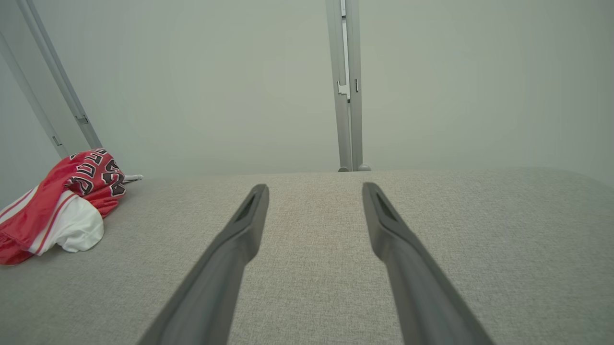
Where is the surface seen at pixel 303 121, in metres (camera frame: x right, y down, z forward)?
(-0.009, -0.156, 0.728)

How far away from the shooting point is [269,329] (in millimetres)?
206

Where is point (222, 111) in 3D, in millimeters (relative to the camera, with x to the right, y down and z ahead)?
(-274, -197, 770)

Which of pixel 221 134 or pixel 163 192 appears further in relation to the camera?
pixel 221 134

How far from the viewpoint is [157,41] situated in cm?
70.7

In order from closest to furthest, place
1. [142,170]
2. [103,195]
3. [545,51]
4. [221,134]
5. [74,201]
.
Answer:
[74,201] → [103,195] → [545,51] → [221,134] → [142,170]

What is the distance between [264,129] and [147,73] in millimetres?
429

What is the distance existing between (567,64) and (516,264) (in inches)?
24.18

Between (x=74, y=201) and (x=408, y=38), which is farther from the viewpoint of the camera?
(x=408, y=38)

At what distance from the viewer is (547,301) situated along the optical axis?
192 millimetres

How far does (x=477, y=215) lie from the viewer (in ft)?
0.982

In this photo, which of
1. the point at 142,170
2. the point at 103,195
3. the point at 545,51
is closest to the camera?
the point at 103,195

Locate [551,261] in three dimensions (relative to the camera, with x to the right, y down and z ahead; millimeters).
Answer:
(246, 90, 225)

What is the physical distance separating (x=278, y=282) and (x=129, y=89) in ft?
2.964

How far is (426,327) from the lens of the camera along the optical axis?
5.5cm

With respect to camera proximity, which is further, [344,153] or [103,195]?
[344,153]

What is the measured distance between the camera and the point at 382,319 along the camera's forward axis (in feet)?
0.660

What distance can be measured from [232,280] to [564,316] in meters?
0.272

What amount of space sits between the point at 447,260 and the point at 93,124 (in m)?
1.222

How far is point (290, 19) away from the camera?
61.0cm

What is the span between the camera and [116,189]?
17.77 inches

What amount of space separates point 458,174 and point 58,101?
4.166 ft

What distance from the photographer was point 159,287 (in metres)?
0.261
